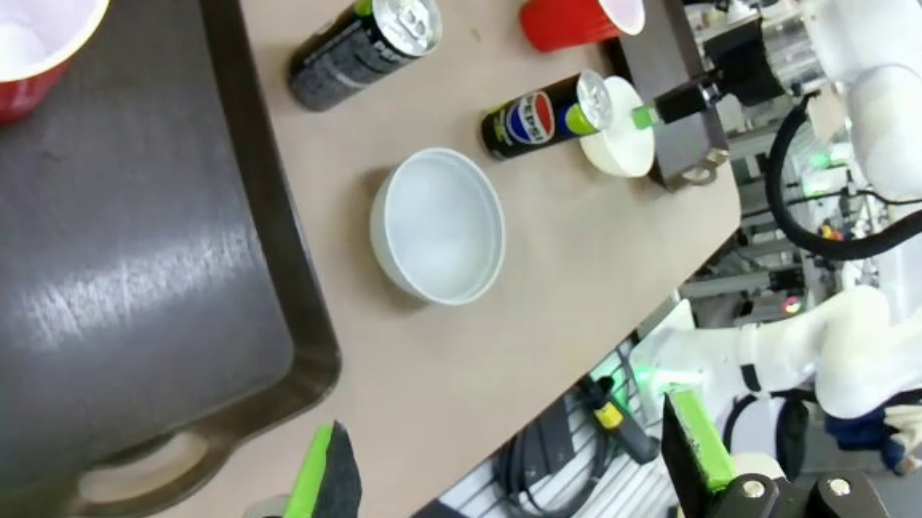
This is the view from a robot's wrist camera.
From the viewpoint of this photo, the white bowl at (438, 218) is 0.471 metres away.
Depth comparison of the red cup at (592, 5) and the dark can at (392, 26): the farther is the red cup.
The estimated width of the dark can at (392, 26) is 0.049 metres.
